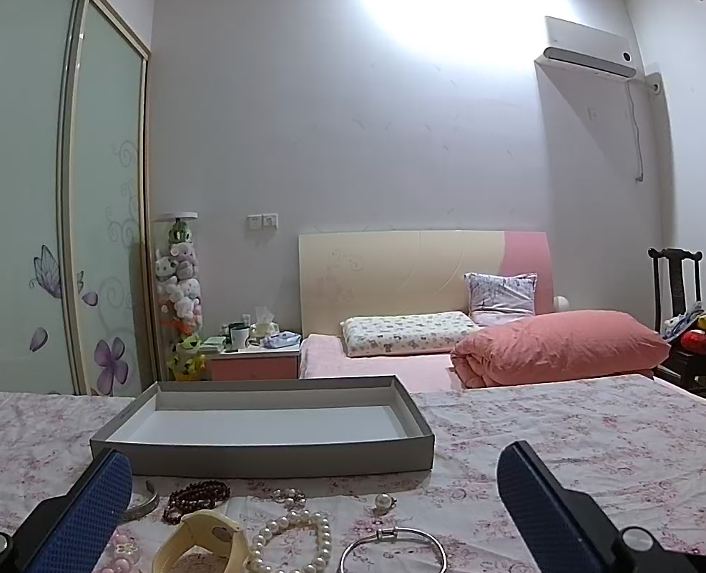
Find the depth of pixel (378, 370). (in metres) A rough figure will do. 1.8
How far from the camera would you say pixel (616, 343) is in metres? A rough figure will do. 1.3
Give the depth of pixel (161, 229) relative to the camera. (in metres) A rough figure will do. 2.3
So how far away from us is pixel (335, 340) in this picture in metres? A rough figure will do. 2.3
